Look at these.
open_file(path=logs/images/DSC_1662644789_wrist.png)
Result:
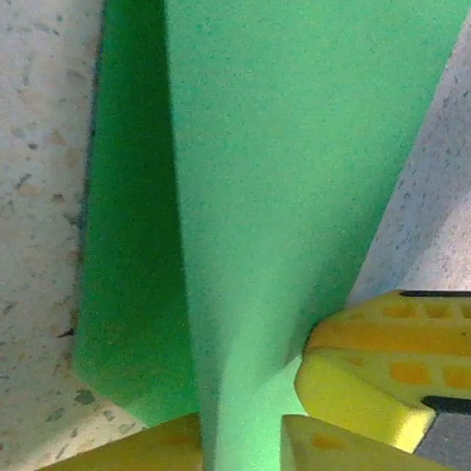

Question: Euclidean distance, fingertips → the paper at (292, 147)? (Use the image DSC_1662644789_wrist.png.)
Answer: 2.3 in

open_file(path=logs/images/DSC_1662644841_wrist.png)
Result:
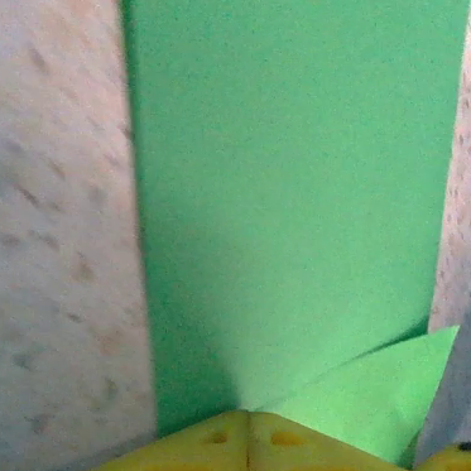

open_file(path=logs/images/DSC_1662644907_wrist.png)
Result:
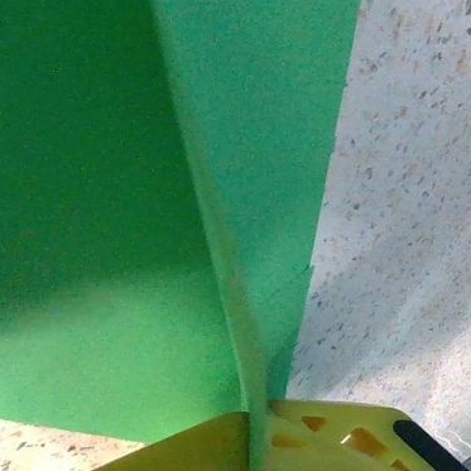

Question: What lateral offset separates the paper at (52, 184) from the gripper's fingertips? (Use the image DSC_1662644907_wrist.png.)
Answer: 1.3 in left

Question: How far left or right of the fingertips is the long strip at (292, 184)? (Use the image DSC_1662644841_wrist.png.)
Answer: 0.3 in right

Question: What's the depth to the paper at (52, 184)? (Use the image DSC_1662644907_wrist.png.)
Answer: 3.2 in

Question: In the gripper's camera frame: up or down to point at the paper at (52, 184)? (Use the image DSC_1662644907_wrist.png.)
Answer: up

